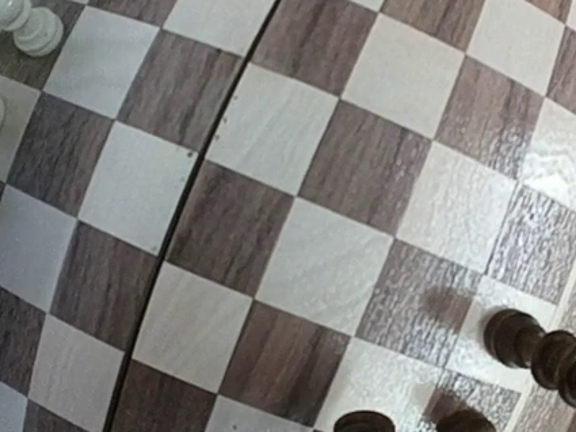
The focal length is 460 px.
What distance separates pixel x=285, y=121 from the camera?
Options: 1.4 inches | 9.6 inches | 2.6 inches | 5.0 inches
Answer: 5.0 inches
How far from the camera would you say pixel x=183, y=52 is?
Options: 2.9 inches | 5.0 inches
Answer: 5.0 inches
Camera distance of pixel x=235, y=64?
Options: 3.4 inches | 5.0 inches
Answer: 5.0 inches
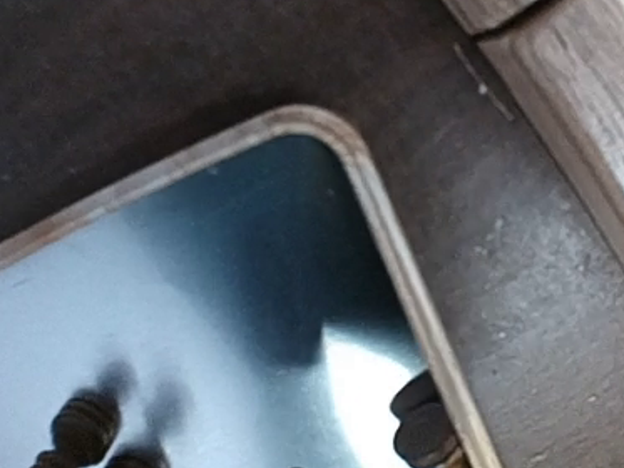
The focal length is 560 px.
What distance separates pixel x=104, y=403 from the camera?
Options: 5.1 inches | 1.2 inches | 2.5 inches
Answer: 5.1 inches
How far from the camera would you say pixel x=601, y=412 is?
Options: 4.7 inches | 2.3 inches
Answer: 4.7 inches
Camera distance of pixel x=193, y=450?
Options: 5.2 inches | 10.4 inches | 2.6 inches
Answer: 5.2 inches
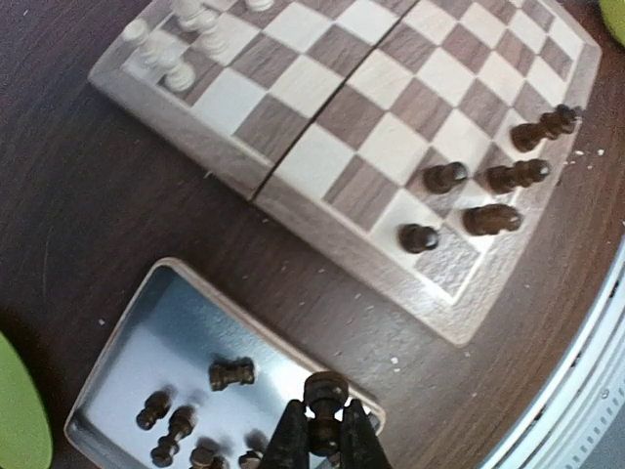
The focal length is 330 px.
What distance separates pixel x=446, y=406 from the camera?
Options: 3.1 inches | 4.9 inches | 7.7 inches | 12.1 inches
Answer: 7.7 inches
How far from the camera would you say pixel x=420, y=237 is?
Options: 5.7 inches | 3.5 inches | 9.1 inches | 2.2 inches
Answer: 5.7 inches
Camera distance of pixel x=369, y=272?
Options: 6.5 inches | 4.6 inches
Answer: 6.5 inches
